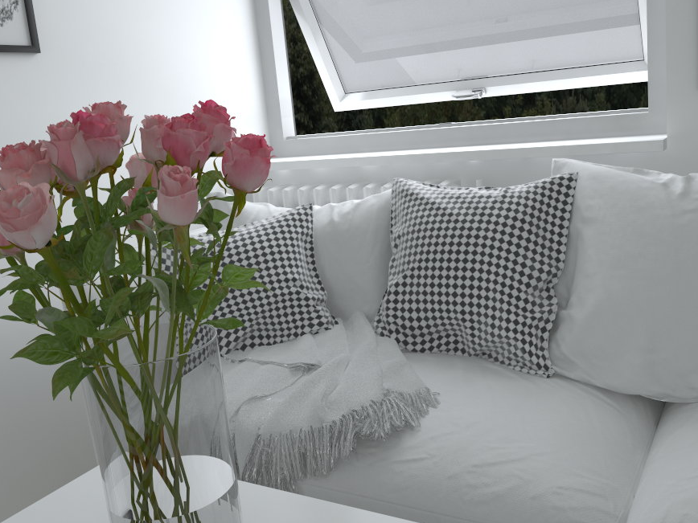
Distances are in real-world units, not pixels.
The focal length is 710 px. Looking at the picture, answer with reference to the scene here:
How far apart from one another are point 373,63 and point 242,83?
1.80 feet

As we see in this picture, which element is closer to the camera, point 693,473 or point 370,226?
point 693,473

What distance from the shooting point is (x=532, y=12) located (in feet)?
7.91

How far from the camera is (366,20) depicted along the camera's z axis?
2.69 metres

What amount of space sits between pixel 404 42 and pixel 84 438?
177 centimetres

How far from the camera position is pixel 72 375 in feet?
2.38

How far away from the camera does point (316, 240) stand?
200 cm

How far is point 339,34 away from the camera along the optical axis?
9.11 ft

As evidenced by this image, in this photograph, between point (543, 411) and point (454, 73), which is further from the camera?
point (454, 73)

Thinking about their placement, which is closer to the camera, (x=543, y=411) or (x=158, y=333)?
(x=158, y=333)

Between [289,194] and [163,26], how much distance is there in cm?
67

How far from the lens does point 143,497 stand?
829mm

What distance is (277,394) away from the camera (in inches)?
62.6

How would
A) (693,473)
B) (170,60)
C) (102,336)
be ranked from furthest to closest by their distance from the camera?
(170,60)
(693,473)
(102,336)

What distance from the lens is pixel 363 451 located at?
1.40 meters

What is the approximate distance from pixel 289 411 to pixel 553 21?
65.8 inches

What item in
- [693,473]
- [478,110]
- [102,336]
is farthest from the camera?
[478,110]

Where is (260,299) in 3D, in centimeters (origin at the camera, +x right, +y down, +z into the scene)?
(-23, 10, 184)

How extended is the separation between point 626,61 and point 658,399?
1.35 m

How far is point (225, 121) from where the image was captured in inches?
33.7

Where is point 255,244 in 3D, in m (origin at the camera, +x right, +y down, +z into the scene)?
(-0.25, -0.04, 1.88)

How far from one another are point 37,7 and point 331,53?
1255 millimetres

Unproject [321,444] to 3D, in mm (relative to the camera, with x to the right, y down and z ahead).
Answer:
(-54, 358, 1401)
